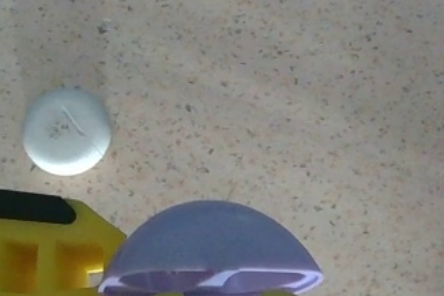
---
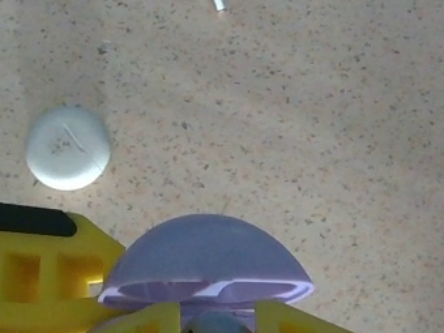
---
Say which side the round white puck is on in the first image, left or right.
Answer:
Left.
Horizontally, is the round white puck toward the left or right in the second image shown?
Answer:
Left.
